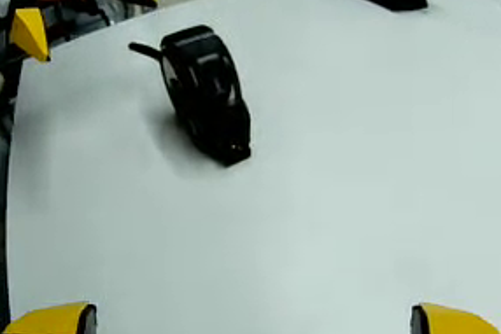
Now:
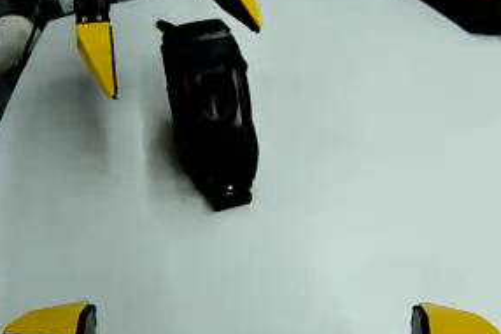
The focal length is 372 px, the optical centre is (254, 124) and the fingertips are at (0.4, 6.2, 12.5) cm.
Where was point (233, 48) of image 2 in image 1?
[220, 42]
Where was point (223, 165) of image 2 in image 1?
[226, 130]
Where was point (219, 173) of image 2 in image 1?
[224, 138]
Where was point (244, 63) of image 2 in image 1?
[228, 53]
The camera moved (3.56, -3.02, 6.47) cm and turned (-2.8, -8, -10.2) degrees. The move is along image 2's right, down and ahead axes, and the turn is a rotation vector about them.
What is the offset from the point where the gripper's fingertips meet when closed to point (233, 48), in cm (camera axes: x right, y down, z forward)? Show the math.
Match in image 1: (220, 42)
Lens distortion: small
Without the rotation = (220, 42) rotated by (2.8, 8, 10.2) degrees = (289, 23)
Disparity in x = 289 - 233 = 56 px
Pixels from centre = 289 - 254 = 35 px
Depth = (focal length * move right - pixels from centre * move ahead) / disparity = (372 * 3.56 - 35 * 6.47) / 56 = (1324.32 - 226.45) / 56 = 1097.87 / 56 = 19.6 cm
Right of the camera = (x - centre x) * depth / focal length = (233 - 254) * 19.6 / 372 = -1.1 cm
Down from the camera = (y - centre y) * depth / focal length = (48 - 124) * 19.6 / 372 = -4.0 cm
From the fingertips = (right, down, depth) - fingertips = (-1.1, -4.0, 19.6) - (0.4, 6.2, 12.5) = (-1.5, -10.2, 7.1) cm
Is that point where the fingertips would close? no
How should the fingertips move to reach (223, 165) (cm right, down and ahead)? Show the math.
Match in image 1: (226, 130)
Lens distortion: small
Without the rotation = (226, 130) rotated by (2.8, 8, 10.2) degrees = (279, 111)
Disparity in x = 279 - 223 = 56 px
Pixels from centre = 279 - 254 = 25 px
Depth = (focal length * move right - pixels from centre * move ahead) / disparity = (372 * 3.56 - 25 * 6.47) / 56 = (1324.32 - 161.75) / 56 = 1162.57 / 56 = 20.8 cm
Right of the camera = (x - centre x) * depth / focal length = (223 - 254) * 20.8 / 372 = -1.7 cm
Down from the camera = (y - centre y) * depth / focal length = (165 - 124) * 20.8 / 372 = 2.3 cm
From the fingertips = (right, down, depth) - fingertips = (-1.7, 2.3, 20.8) - (0.4, 6.2, 12.5) = (-2.1, -3.9, 8.3) cm
Is that point where the fingertips would close? no
